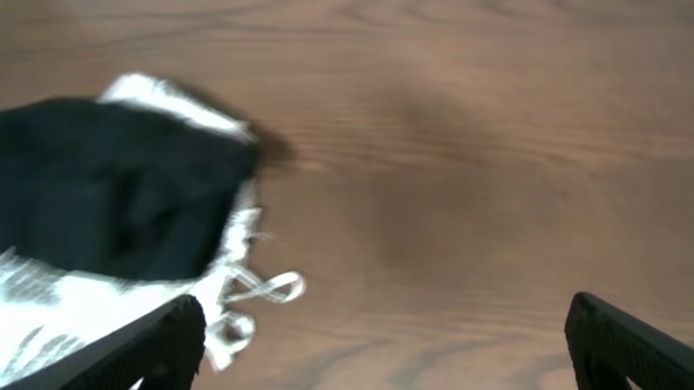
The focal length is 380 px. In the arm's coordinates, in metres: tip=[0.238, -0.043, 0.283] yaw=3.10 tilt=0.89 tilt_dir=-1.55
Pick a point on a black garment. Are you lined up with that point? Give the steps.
Black garment: at (121, 179)
Going straight down, the gripper lands at: (397, 343)
Error right in the image ≈ -0.214 m
Error up in the image ≈ 0.112 m
Image right, in the arm's axes = (cos(yaw), sin(yaw)) = (cos(3.10), sin(3.10)) = (-0.999, 0.042)
Image up, in the arm's axes = (-sin(yaw), cos(yaw)) = (-0.042, -0.999)
Move = error right × image right + error up × image up = -0.214 × (-0.999, 0.042) + 0.112 × (-0.042, -0.999) = (0.209, -0.121) m
Goal = tip + move = (0.238, -0.043) + (0.209, -0.121) = (0.447, -0.164) m
Length of the move = √(0.209² + (-0.121)²) = 0.241 m
Lined up (within 0.02 m)? 0.241 ≥ 0.02, so no
